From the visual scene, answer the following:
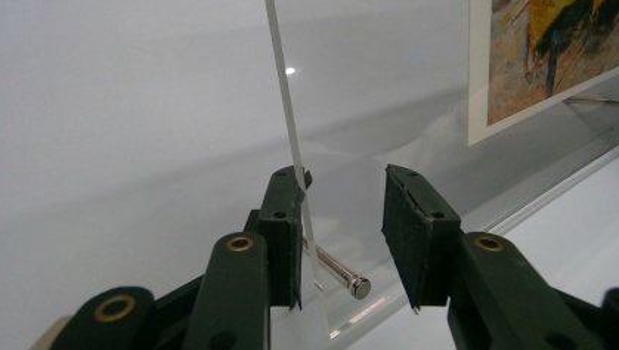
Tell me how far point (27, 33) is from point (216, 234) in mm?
201

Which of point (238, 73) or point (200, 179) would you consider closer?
point (200, 179)

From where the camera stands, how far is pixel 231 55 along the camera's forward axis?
0.24 meters

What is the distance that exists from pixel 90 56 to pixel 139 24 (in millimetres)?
51

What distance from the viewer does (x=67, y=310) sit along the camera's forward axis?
124 mm

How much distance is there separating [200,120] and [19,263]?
0.11 m

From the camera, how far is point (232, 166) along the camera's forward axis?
0.18m

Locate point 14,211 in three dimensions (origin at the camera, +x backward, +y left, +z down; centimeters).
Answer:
(-14.4, 13.3, 1.7)

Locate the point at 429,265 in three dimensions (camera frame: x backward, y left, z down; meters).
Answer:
(-0.077, -0.029, 0.022)

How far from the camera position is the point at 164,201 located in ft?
0.53

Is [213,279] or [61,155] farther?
[61,155]

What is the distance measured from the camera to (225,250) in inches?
2.71

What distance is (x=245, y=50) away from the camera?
251 mm

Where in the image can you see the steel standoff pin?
(337, 276)

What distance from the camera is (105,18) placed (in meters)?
0.24

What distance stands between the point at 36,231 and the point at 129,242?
3.9cm

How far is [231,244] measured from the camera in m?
0.07

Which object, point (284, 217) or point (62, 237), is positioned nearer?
point (284, 217)
